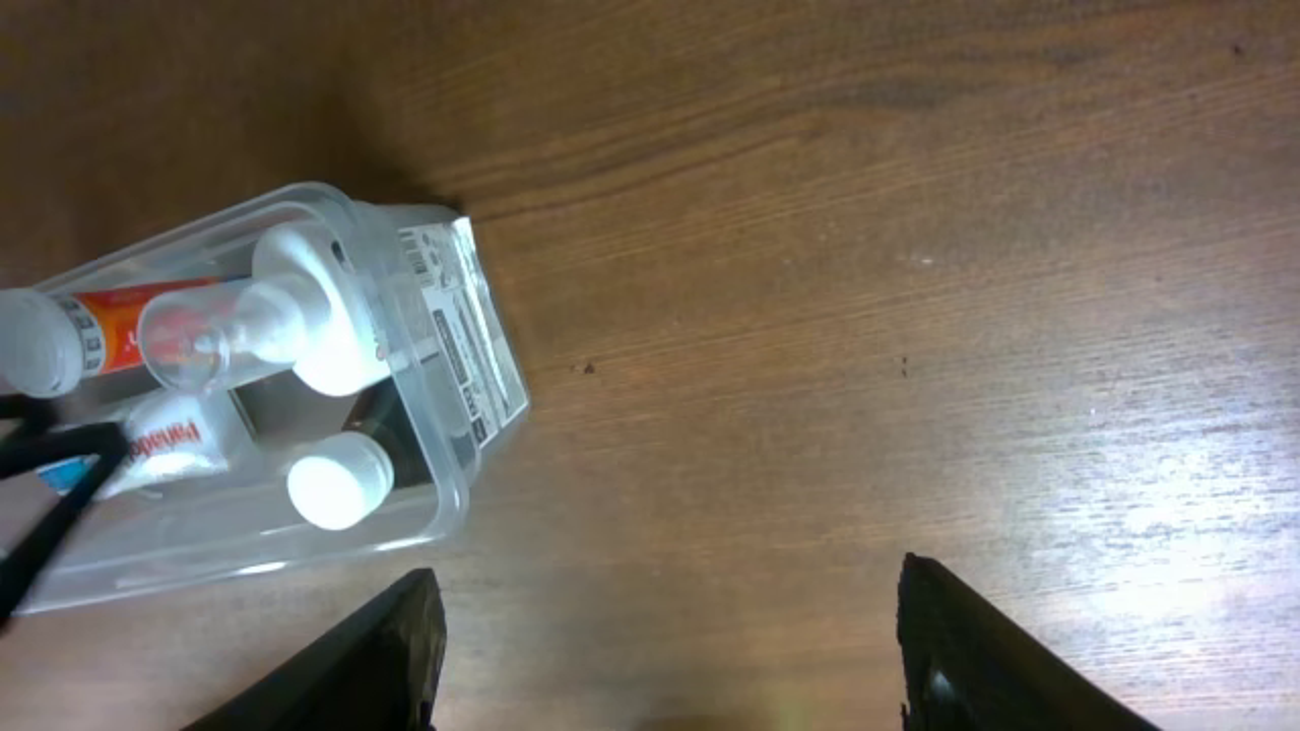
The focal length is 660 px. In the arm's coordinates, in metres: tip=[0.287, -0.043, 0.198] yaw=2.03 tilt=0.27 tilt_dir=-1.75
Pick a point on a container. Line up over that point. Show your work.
Container: pixel (196, 530)
Going straight down, the gripper lands at: (749, 320)
Offset right in the picture ≈ -0.332 m
Offset up in the picture ≈ -0.152 m
Picture right, in the arm's axes = (cos(yaw), sin(yaw)) = (cos(2.03), sin(2.03)) = (-0.443, 0.896)
Picture up, in the arm's axes = (-sin(yaw), cos(yaw)) = (-0.896, -0.443)
Move = offset right × picture right + offset up × picture up = -0.332 × (-0.443, 0.896) + (-0.152) × (-0.896, -0.443) = (0.283, -0.230) m
Goal = tip + move = (0.287, -0.043) + (0.283, -0.230) = (0.570, -0.273) m
Length of the move = √(0.283² + (-0.230)²) = 0.365 m
Lined up already (within 0.02 m)? 0.365 ≥ 0.02, so no
